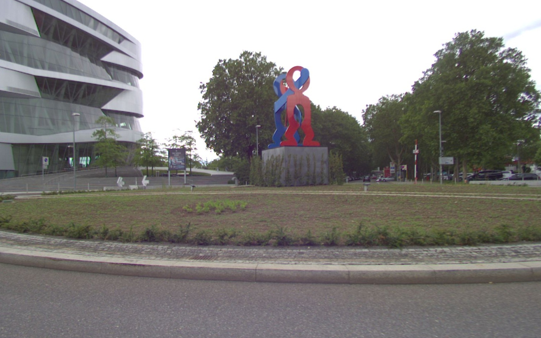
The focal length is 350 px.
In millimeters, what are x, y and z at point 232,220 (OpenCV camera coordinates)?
(-971, 1248, 8827)

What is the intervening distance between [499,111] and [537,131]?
335 inches

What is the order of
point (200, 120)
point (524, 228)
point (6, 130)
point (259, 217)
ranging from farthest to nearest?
point (6, 130) > point (200, 120) > point (259, 217) > point (524, 228)

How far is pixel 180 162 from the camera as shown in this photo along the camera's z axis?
2304 inches

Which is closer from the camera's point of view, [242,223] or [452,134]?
[242,223]

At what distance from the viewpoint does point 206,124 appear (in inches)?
2426

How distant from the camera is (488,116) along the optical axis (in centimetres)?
5466

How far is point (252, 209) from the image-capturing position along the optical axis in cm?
1074

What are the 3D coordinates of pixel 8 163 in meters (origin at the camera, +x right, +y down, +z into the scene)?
(-56.58, -1.16, 71.74)

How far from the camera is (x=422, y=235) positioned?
247 inches

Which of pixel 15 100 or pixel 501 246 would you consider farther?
pixel 15 100

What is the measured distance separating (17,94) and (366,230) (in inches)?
3546

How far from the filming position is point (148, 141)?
73465 millimetres

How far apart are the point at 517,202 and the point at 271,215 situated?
24.4ft

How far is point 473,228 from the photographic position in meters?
6.51

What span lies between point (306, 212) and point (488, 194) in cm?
846

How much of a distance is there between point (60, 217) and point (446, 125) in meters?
53.5

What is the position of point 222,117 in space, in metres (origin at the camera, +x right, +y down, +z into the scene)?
(-9.36, -9.77, 68.35)

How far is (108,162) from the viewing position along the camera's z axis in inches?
2763

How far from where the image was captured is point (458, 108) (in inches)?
1958

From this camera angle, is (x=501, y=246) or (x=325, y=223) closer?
(x=501, y=246)

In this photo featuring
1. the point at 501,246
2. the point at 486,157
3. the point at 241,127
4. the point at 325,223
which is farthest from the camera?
the point at 241,127

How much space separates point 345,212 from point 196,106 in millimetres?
58578
